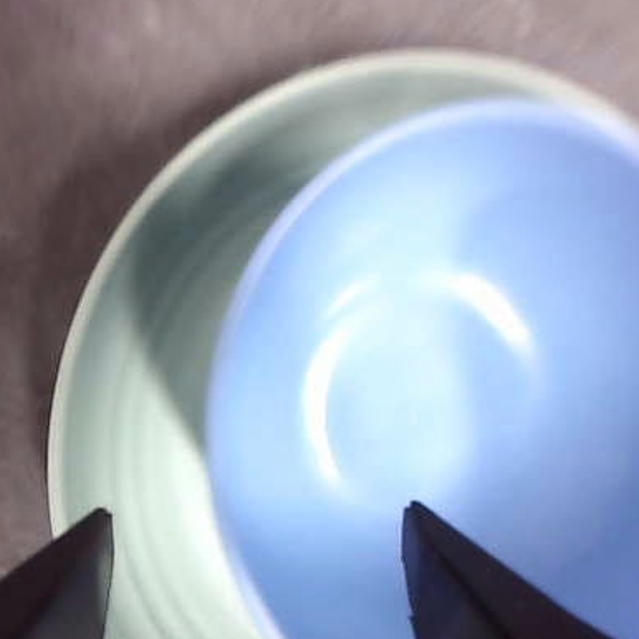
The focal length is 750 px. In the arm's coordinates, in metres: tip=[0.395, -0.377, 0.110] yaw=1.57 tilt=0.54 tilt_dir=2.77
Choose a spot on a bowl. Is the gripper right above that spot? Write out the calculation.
Bowl: pixel (504, 321)
Spot straight below the gripper: (236, 514)
Offset right in the picture ~ 0.086 m
Offset up in the picture ~ 0.049 m
Picture right, in the arm's axes = (cos(yaw), sin(yaw)) = (cos(1.57), sin(1.57)) = (0.001, 1.000)
Picture up, in the arm's axes = (-sin(yaw), cos(yaw)) = (-1.000, 0.001)
Move = offset right * picture right + offset up * picture up = 0.086 * (0.001, 1.000) + 0.049 * (-1.000, 0.001) = (-0.049, 0.086) m
Target = tip + move = (0.395, -0.377) + (-0.049, 0.086) = (0.346, -0.291) m
Distance to move = sqrt((-0.049)**2 + 0.086**2) = 0.099 m
Lined up (within 0.02 m)? 0.099 >= 0.02, so no
